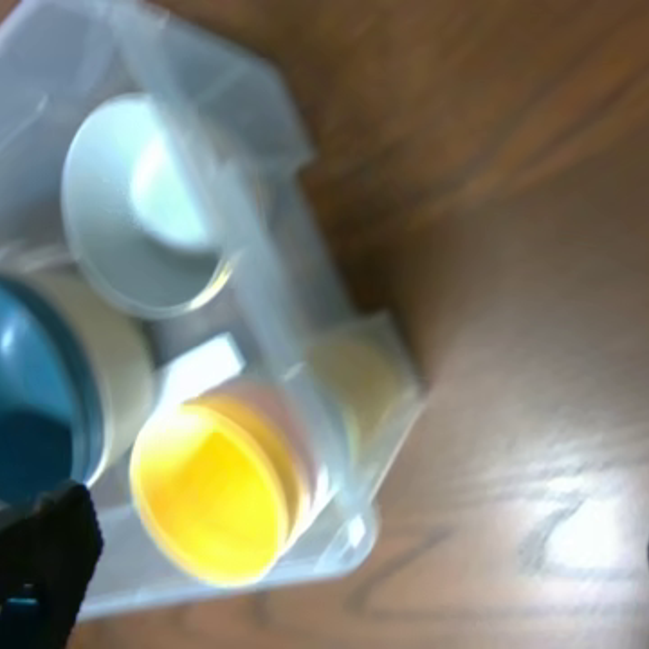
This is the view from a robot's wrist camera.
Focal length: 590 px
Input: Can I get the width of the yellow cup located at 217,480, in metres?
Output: 0.078 metres
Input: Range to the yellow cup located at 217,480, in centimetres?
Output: 26.3 centimetres
